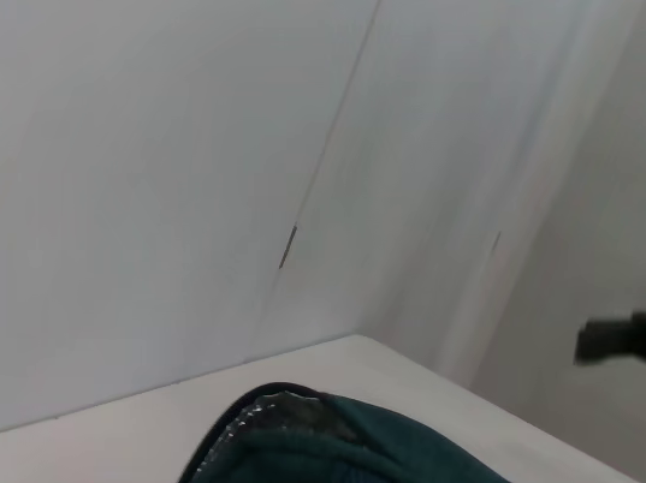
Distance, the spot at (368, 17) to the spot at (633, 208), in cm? The distance is about 101.6 centimeters.
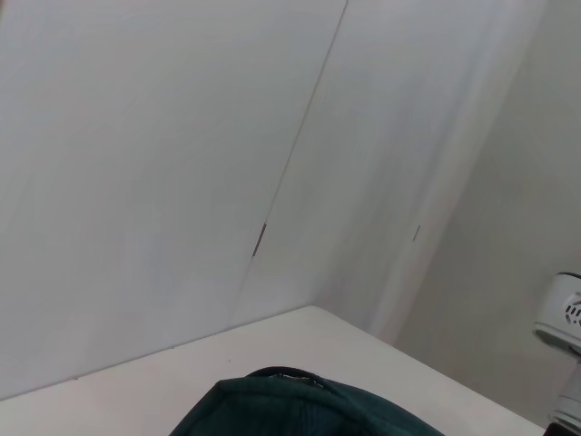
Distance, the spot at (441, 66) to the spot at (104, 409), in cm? The distance is about 71.9 centimeters.
